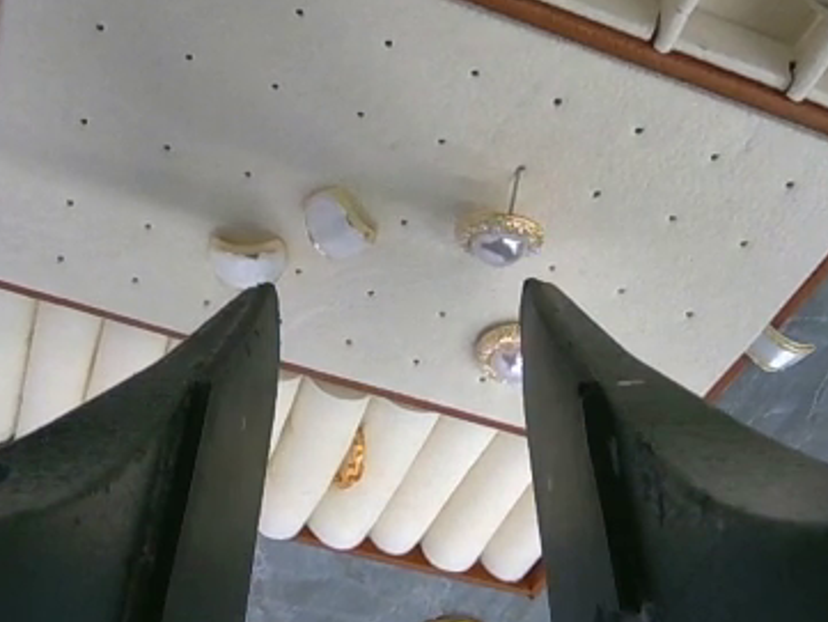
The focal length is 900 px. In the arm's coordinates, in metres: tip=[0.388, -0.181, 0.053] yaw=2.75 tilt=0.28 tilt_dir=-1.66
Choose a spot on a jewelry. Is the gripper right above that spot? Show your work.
Jewelry: at (503, 235)
Going straight down, the gripper lands at: (407, 236)
Error right in the picture ≈ 0.017 m
Error up in the picture ≈ 0.003 m
Picture right, in the arm's axes = (cos(yaw), sin(yaw)) = (cos(2.75), sin(2.75)) = (-0.924, 0.382)
Picture up, in the arm's axes = (-sin(yaw), cos(yaw)) = (-0.382, -0.924)
Move = error right × picture right + error up × picture up = 0.017 × (-0.924, 0.382) + 0.003 × (-0.382, -0.924) = (-0.017, 0.004) m
Target = tip + move = (0.388, -0.181) + (-0.017, 0.004) = (0.371, -0.177) m
Length of the move = √((-0.017)² + 0.004²) = 0.017 m
Lined up (within 0.02 m)? 0.017 < 0.02, so yes
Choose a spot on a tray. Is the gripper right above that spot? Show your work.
Tray: at (122, 28)
Going straight down, the gripper lands at: (407, 236)
Error right in the picture ≈ -0.045 m
Error up in the picture ≈ 0.041 m
Picture right, in the arm's axes = (cos(yaw), sin(yaw)) = (cos(2.75), sin(2.75)) = (-0.924, 0.382)
Picture up, in the arm's axes = (-sin(yaw), cos(yaw)) = (-0.382, -0.924)
Move = error right × picture right + error up × picture up = -0.045 × (-0.924, 0.382) + 0.041 × (-0.382, -0.924) = (0.026, -0.055) m
Target = tip + move = (0.388, -0.181) + (0.026, -0.055) = (0.414, -0.236) m
Length of the move = √(0.026² + (-0.055)²) = 0.061 m
Lined up (within 0.02 m)? 0.061 ≥ 0.02, so no
